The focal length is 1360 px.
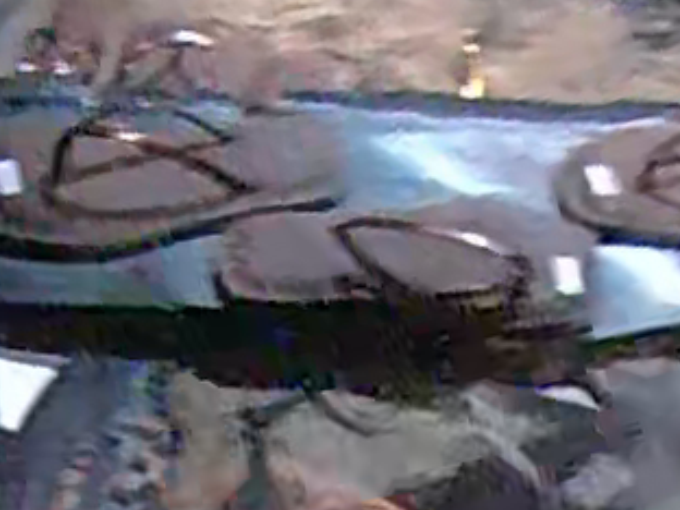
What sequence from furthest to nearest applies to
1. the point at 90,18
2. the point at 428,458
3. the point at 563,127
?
the point at 90,18
the point at 563,127
the point at 428,458

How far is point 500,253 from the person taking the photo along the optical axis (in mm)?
878

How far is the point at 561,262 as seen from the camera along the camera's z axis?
2.902ft

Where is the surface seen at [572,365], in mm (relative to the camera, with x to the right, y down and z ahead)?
(138, 66, 857)

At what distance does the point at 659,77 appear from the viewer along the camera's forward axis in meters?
1.186

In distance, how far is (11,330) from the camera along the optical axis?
34.11 inches

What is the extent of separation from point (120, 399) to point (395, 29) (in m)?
0.453

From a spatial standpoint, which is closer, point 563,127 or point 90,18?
point 563,127

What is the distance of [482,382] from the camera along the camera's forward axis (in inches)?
33.74

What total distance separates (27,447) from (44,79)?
0.869 ft

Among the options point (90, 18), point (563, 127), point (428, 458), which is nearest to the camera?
point (428, 458)

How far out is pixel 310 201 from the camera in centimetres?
87.8

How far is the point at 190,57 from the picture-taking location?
1.019 meters

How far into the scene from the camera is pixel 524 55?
118.0cm

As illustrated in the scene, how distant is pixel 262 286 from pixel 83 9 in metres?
0.363

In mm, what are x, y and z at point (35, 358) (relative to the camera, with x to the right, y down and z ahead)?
(-191, 66, 846)

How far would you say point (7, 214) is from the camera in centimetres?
85.6

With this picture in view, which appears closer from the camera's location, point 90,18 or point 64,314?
point 64,314

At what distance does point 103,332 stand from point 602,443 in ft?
1.025

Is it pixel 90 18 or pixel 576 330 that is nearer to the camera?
pixel 576 330

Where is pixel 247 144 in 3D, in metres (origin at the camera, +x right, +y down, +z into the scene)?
(-0.059, -0.070, 0.864)

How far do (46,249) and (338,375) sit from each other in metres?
0.202

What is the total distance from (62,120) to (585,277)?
1.150 ft
